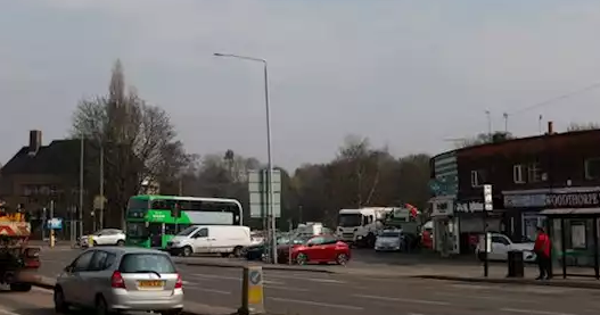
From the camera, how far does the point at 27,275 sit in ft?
94.5

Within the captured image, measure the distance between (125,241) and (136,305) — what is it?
166 ft

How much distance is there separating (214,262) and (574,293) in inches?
925

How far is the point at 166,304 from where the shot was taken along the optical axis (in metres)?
20.6

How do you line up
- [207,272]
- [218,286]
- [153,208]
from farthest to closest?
1. [153,208]
2. [207,272]
3. [218,286]

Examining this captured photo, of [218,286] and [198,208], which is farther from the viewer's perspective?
[198,208]

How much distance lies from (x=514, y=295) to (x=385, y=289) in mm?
4002

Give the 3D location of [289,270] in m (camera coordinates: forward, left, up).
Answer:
(44.63, 0.52, -4.87)

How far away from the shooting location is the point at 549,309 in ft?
83.7

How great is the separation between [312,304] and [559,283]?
571 inches

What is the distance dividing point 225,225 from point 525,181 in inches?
755

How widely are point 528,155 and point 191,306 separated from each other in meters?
38.0

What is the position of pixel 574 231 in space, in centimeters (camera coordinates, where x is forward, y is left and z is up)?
(4494, -1151, -306)

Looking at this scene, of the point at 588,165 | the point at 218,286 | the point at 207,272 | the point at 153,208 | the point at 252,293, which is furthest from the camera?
the point at 153,208

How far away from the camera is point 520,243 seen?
54.7 metres

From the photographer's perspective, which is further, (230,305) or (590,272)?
(590,272)

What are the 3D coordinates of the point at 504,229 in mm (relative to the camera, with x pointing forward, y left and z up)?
(60068, -11561, -4009)

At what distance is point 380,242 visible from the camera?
70.7 metres

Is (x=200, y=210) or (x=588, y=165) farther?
(x=200, y=210)

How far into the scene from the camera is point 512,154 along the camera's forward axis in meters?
59.6

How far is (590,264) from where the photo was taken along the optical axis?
4221 centimetres

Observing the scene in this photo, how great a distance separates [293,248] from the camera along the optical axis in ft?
175

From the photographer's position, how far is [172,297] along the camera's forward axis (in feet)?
67.7
